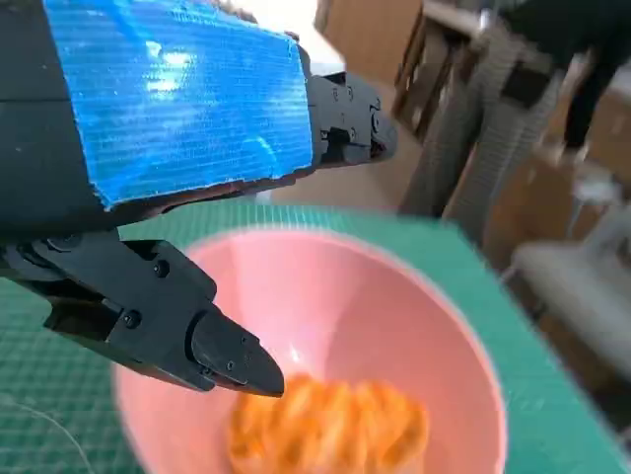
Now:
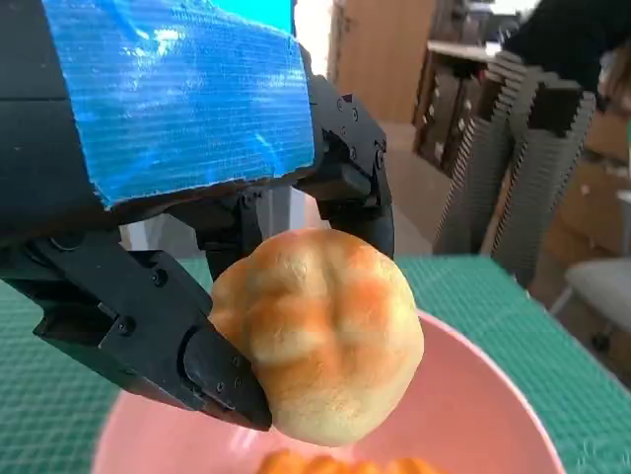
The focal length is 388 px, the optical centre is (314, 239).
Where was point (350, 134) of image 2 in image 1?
moved
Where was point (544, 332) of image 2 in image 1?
[494, 297]
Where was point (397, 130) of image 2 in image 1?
[379, 89]
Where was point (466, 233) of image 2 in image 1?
[431, 197]
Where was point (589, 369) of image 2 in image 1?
[524, 331]
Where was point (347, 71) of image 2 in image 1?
[338, 18]
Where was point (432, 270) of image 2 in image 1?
[405, 231]
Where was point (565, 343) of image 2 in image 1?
[509, 307]
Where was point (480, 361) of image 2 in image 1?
[447, 312]
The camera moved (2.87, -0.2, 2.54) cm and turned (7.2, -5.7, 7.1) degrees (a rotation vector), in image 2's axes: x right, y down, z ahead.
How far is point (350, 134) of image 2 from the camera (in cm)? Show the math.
Same point in image 1: it moved, so can't triangulate
Depth by eye: about 12.5 cm
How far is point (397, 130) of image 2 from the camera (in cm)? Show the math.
Same point in image 1: (379, 89)
Lens distortion: small
Corrected for the turn = (379, 89) rotated by (-7.2, 5.7, -7.1) degrees = (400, 131)
Disparity in x = 400 - 397 = 3 px, too small to triangulate
Depth by eye: about 294.0 cm
